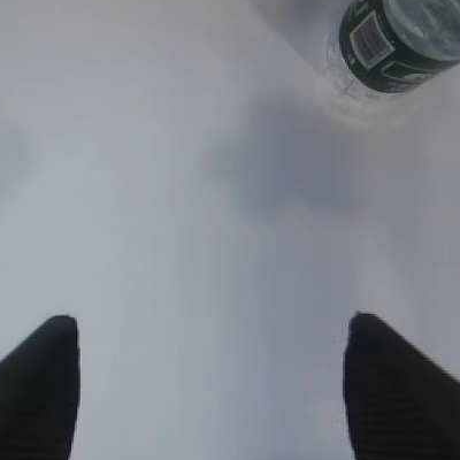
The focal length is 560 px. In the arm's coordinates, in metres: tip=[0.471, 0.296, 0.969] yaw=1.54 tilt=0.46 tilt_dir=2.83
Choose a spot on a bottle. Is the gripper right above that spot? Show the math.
Bottle: at (436, 6)
Going straight down, the gripper lands at: (159, 289)
Offset right in the image ≈ 0.101 m
Offset up in the image ≈ 0.119 m
Image right, in the arm's axes = (cos(yaw), sin(yaw)) = (cos(1.54), sin(1.54)) = (0.031, 1.000)
Image up, in the arm's axes = (-sin(yaw), cos(yaw)) = (-1.000, 0.031)
Move = offset right × image right + offset up × image up = 0.101 × (0.031, 1.000) + 0.119 × (-1.000, 0.031) = (-0.116, 0.105) m
New position = tip + move = (0.471, 0.296) + (-0.116, 0.105) = (0.355, 0.401) m
Distance to move = √((-0.116)² + 0.105²) = 0.156 m
Lined up (within 0.02 m)? 0.156 ≥ 0.02, so no
